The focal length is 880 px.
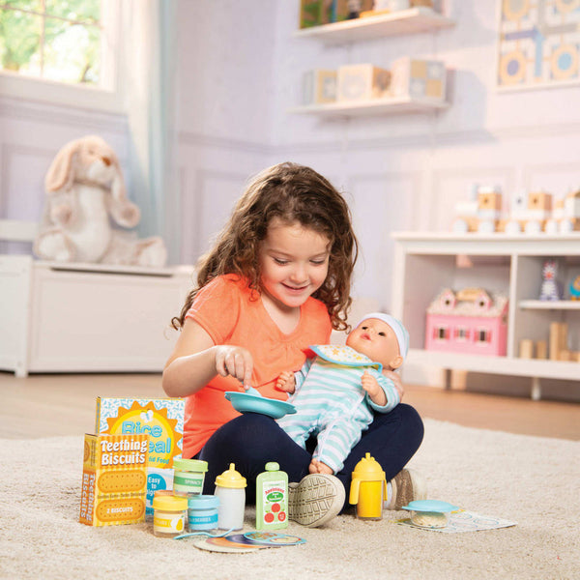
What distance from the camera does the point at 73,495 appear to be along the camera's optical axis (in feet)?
4.56

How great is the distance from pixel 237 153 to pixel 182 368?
11.3 feet

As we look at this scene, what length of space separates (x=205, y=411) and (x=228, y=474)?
0.66ft

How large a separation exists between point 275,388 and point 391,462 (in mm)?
214

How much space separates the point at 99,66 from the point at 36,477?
3030 millimetres

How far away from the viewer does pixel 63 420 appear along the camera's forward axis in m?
2.27

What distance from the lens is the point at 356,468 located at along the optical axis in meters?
1.28

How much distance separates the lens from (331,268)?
1.47 metres

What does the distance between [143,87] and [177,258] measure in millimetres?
807

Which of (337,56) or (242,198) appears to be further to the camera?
(337,56)

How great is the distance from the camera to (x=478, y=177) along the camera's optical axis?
149 inches

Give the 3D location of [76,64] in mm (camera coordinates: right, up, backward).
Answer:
(-995, 1054, -4090)

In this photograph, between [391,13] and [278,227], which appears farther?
[391,13]

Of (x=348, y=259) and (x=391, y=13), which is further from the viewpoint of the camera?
(x=391, y=13)

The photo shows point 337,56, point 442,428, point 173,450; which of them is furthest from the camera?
point 337,56

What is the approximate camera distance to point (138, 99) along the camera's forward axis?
4.05 meters

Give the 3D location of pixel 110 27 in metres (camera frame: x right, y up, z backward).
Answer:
(-0.85, 1.25, -4.16)

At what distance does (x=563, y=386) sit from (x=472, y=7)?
5.44ft

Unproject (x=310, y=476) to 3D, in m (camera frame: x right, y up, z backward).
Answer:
(0.03, -0.26, -1.21)

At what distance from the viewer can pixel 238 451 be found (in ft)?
4.00

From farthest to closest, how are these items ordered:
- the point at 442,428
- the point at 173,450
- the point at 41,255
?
the point at 41,255 > the point at 442,428 > the point at 173,450

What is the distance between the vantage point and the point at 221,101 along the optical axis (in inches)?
179

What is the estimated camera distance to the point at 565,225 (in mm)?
3225
